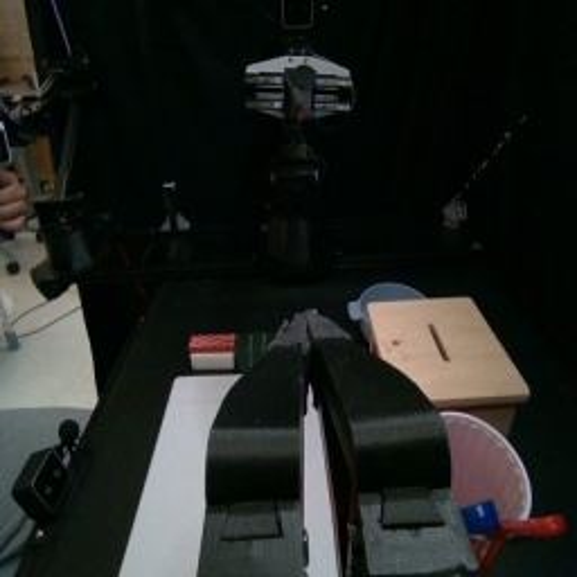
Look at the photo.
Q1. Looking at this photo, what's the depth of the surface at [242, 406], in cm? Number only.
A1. 8.1

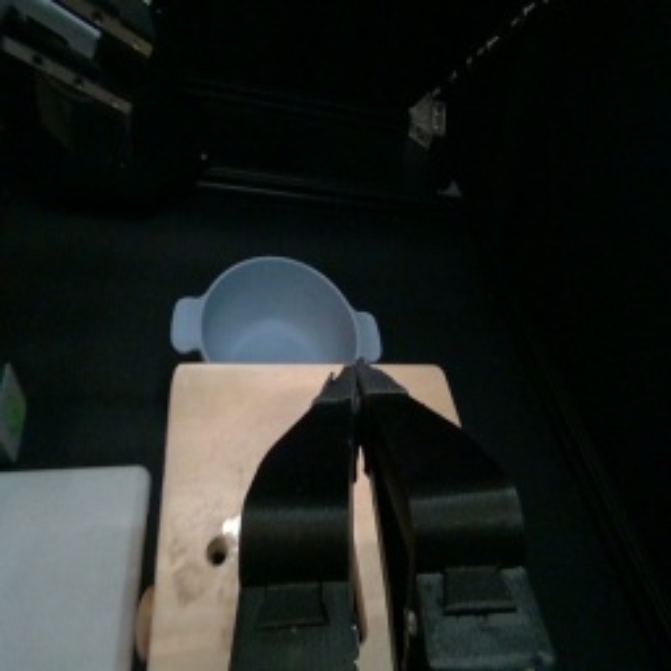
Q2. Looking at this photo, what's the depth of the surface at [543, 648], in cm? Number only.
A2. 6.4

